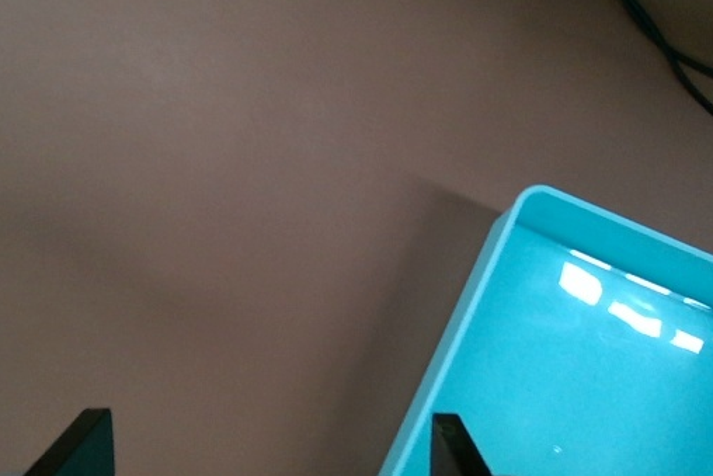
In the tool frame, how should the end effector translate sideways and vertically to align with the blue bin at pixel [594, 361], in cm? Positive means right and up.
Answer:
22, -7
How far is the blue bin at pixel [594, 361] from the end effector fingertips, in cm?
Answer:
33
